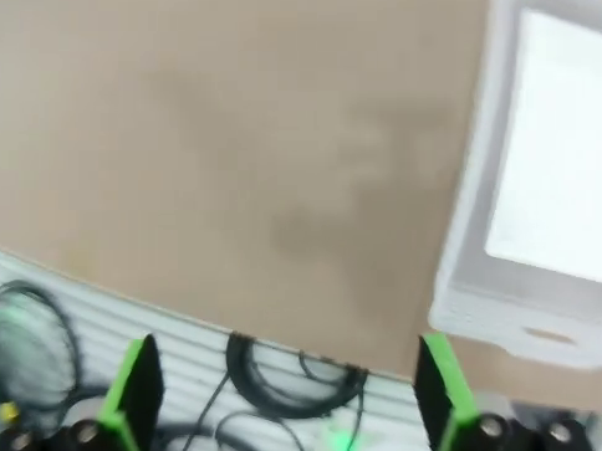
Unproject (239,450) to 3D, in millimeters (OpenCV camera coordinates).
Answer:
(-90, 332, 609)

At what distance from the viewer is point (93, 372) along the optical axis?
2.129 ft

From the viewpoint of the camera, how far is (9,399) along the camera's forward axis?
64.8 centimetres

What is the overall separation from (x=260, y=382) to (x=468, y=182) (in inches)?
15.70

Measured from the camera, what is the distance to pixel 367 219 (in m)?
0.380

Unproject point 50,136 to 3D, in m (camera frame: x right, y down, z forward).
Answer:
(-0.264, -0.094, 0.422)

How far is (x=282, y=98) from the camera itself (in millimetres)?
373

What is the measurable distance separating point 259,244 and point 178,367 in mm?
310

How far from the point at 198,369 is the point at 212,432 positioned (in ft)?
0.359

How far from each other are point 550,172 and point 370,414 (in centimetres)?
39.1

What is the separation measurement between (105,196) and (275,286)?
19.2cm

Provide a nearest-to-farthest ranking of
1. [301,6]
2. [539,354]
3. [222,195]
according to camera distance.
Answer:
[539,354] → [301,6] → [222,195]

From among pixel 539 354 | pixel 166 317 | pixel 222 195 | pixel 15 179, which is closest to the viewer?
pixel 539 354

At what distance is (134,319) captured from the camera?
0.606 metres

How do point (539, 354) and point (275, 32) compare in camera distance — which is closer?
point (539, 354)

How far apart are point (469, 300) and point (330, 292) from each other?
0.399ft

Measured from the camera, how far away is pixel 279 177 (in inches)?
15.24

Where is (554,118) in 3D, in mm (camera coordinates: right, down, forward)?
(213, -89, 332)

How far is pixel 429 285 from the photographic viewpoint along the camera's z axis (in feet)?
1.249

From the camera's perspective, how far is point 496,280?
1.210ft

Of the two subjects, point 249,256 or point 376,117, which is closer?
point 376,117

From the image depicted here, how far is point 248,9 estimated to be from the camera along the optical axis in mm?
362

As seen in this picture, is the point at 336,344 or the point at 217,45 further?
the point at 336,344
